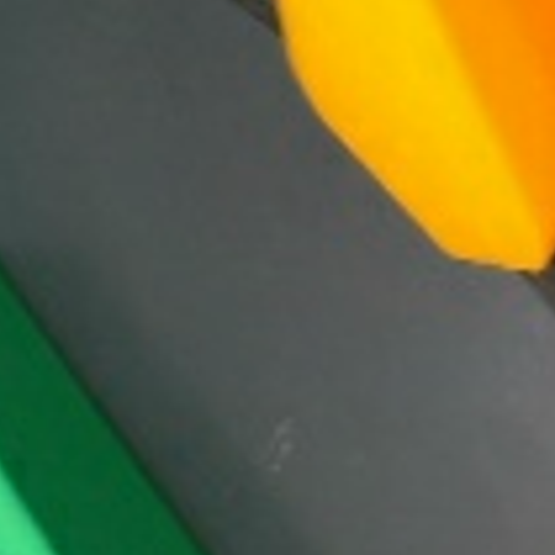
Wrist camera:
Input: Of the spot at pixel (383, 18) and the spot at pixel (240, 330), which sits deeper in the scene?
Output: The farther one is the spot at pixel (240, 330).
Input: How much distance separates the camera from the spot at pixel (166, 504)? Measure in mm.
Output: 309 millimetres or so.
Input: Where along the depth axis is the spot at pixel (446, 520), counting from the camera? Measure in mm.
Output: I'd estimate 234 millimetres.
Input: From the camera, how far is the spot at pixel (298, 208)? Measure in mm.
Output: 267 millimetres.
